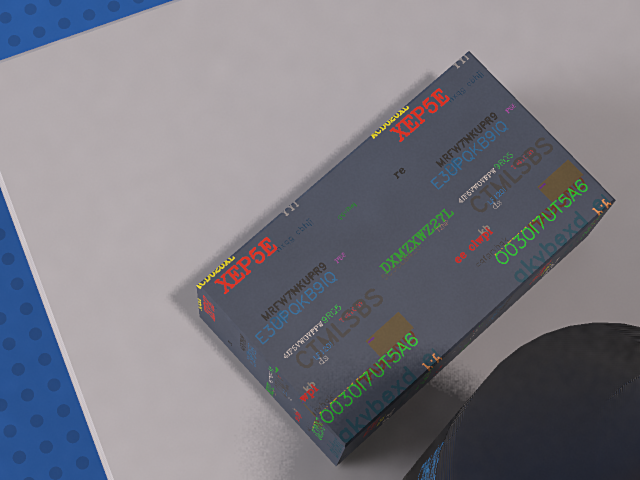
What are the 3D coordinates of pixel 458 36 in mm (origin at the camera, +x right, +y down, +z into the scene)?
(52, -77, 613)

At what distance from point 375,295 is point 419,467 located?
7.4 centimetres

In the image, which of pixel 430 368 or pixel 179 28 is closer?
pixel 430 368

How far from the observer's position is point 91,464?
1265 millimetres

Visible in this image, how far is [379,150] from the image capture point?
548 millimetres

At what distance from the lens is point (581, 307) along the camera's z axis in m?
0.588

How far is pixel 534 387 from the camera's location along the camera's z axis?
367 mm

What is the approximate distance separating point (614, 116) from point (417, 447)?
146mm

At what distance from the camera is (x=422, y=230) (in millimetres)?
542

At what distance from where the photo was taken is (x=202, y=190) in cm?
59.2

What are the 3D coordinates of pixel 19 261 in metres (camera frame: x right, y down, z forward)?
(-0.242, 0.017, 1.305)

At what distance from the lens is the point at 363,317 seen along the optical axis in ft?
1.748

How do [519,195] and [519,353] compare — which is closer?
[519,353]

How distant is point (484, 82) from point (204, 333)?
0.436 feet

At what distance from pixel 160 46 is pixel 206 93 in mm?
25

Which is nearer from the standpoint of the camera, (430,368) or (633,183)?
(430,368)

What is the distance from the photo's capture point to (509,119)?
21.79 inches

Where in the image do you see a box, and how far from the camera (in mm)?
(401, 256), 539 mm
